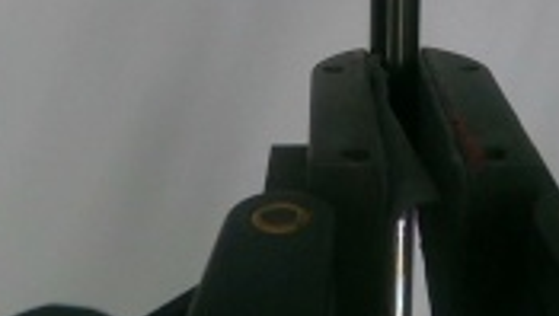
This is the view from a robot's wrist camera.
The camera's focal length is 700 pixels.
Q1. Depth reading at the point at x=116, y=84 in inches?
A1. 8.3

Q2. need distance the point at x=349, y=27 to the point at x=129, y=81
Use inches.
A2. 2.7

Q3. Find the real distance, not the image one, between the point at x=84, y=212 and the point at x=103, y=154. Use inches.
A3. 0.7

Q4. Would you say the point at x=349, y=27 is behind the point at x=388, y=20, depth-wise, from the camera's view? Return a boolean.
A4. True

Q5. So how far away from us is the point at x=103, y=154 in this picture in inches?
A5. 8.4

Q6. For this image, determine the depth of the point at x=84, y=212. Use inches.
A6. 8.4

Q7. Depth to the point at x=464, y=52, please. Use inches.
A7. 8.1

